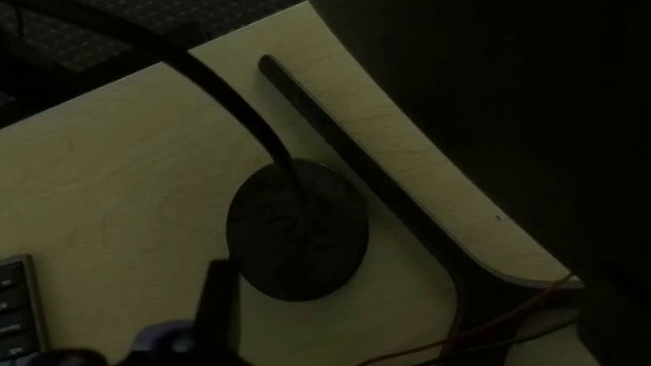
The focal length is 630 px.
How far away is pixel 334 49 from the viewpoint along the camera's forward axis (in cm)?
55.8

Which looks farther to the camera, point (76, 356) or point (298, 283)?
point (298, 283)

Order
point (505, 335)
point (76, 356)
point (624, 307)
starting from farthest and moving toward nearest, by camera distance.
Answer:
1. point (505, 335)
2. point (624, 307)
3. point (76, 356)

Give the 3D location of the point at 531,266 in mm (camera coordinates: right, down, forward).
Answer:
(174, 72, 541)

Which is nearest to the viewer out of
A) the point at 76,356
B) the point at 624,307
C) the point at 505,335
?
the point at 76,356

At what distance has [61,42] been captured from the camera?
1310mm

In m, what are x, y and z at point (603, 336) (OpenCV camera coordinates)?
(0.066, 0.037, 0.152)

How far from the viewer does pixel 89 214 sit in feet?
1.783

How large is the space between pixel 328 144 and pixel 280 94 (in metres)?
0.061

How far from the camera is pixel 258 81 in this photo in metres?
0.555

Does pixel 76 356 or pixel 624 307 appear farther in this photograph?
pixel 624 307

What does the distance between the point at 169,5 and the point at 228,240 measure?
939 mm

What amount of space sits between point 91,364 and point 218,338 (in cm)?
2.4

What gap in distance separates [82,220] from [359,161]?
0.810 feet

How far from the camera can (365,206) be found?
1.766 feet

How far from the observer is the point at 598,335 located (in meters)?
0.154

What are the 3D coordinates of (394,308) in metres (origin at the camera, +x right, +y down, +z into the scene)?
(0.058, 0.107, 0.538)

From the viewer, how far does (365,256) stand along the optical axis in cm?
54.2

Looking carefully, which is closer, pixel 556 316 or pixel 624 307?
pixel 624 307

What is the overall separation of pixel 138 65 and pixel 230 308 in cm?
124.4

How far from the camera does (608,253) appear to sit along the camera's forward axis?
0.629ft

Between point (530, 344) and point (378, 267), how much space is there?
0.142 m

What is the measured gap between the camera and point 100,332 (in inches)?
21.05
